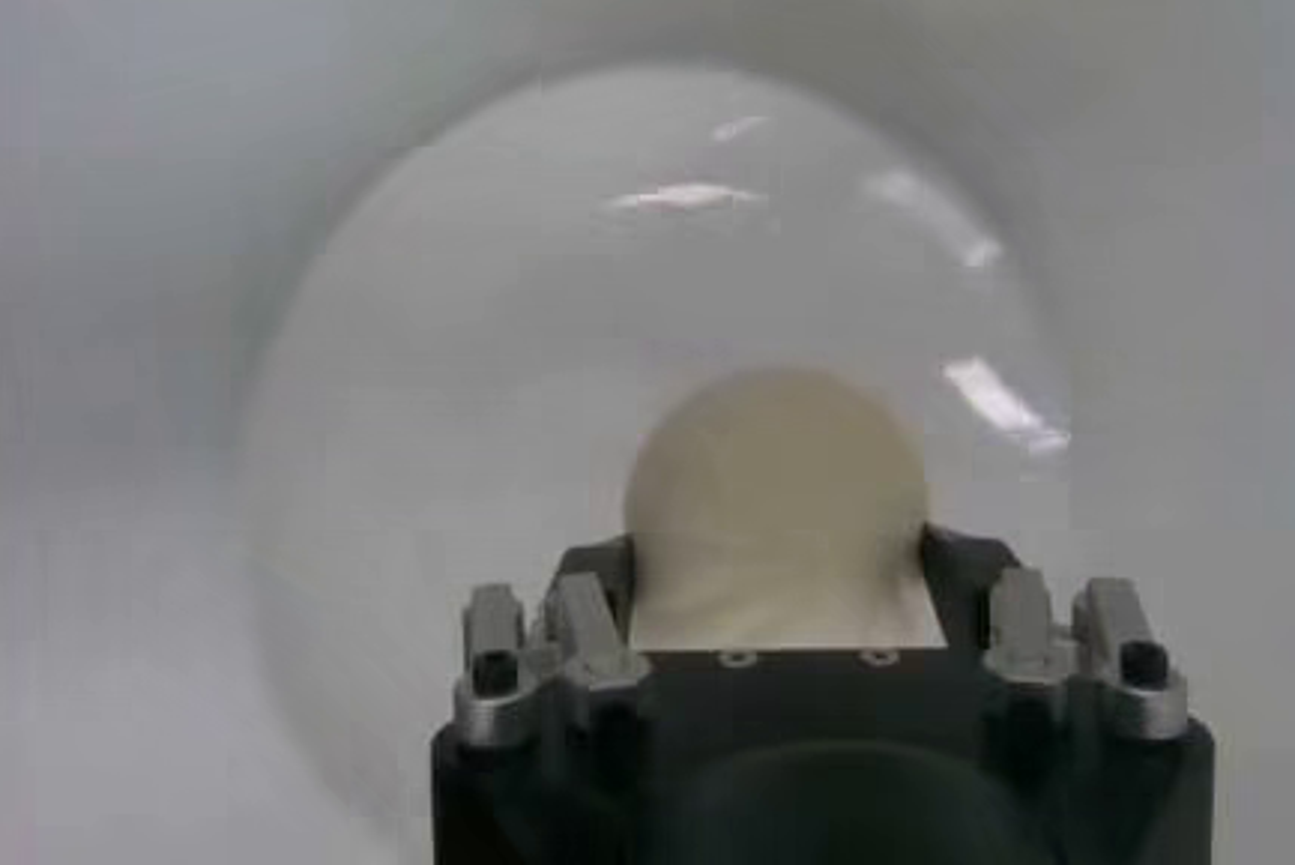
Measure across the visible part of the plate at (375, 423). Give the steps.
Actual size ≈ 29.4 cm
Edge pixels: (257, 569), (997, 238)
Size in pixels = √((997 − 257)² + (569 − 238)²) = 811 px
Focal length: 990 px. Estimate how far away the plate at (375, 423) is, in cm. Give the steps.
Distance = focal length × actual size ÷ size in pixels = 990 × 29.4 ÷ 811 = 35.9 cm
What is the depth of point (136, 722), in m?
0.334
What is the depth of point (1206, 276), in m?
0.450
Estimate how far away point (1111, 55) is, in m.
0.438
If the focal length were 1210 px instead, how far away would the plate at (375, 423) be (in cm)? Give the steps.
Distance = focal length × actual size ÷ size in pixels = 1210 × 29.4 ÷ 811 = 43.9 cm
